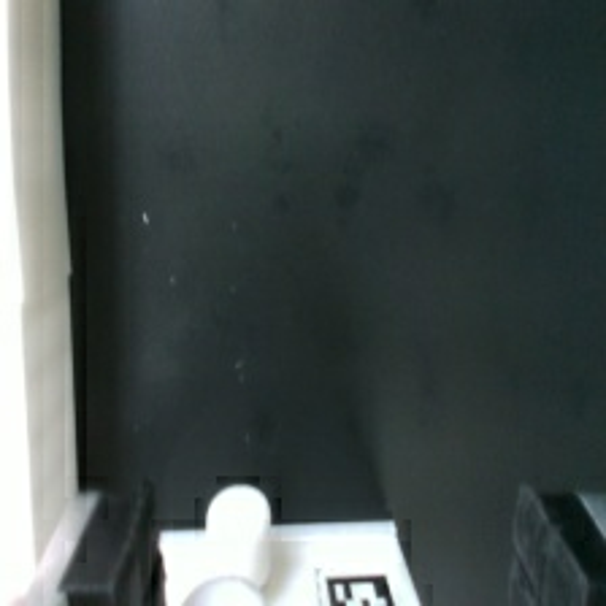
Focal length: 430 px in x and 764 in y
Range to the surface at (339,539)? about 15.9 cm
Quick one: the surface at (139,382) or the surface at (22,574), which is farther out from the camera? the surface at (139,382)
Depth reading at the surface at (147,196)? about 14.3 cm
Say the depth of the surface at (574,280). about 16.3 cm
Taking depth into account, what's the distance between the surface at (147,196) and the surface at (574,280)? about 15.7 cm
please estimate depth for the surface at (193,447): about 15.3 cm
